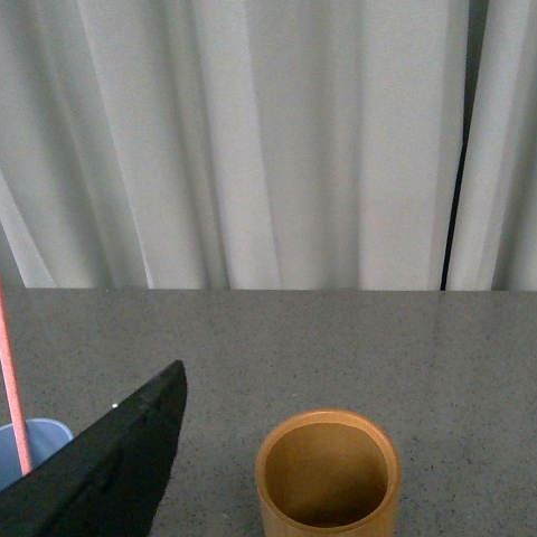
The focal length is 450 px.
closer to fingertips, the holder at (x=329, y=476) vs the blue cup at (x=8, y=457): holder
the chopstick at (x=7, y=363) horizontal offset from tool tip (centimetres): left by 22.0
distance from camera to the chopstick at (x=7, y=363) (centimetres): 29.8
